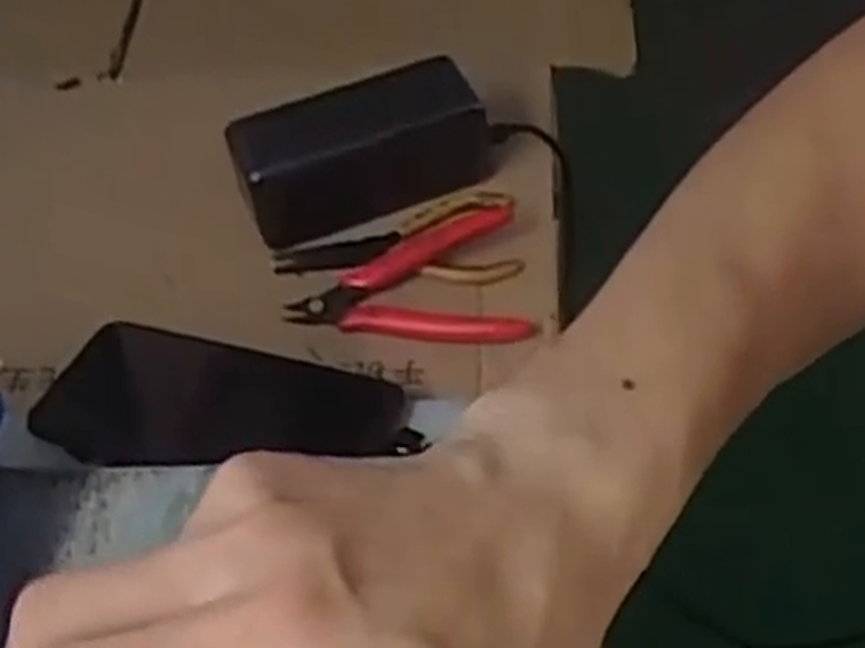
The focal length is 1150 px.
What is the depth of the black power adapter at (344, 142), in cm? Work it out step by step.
Edge pixels: (242, 194), (486, 112)
Physical size ≈ 13.7 cm
Size in the image = √((486 - 242)² + (194 - 112)²) = 257 px
Depth = focal length × physical size / size in the image = 1150 × 13.7 / 257 = 61.3 cm
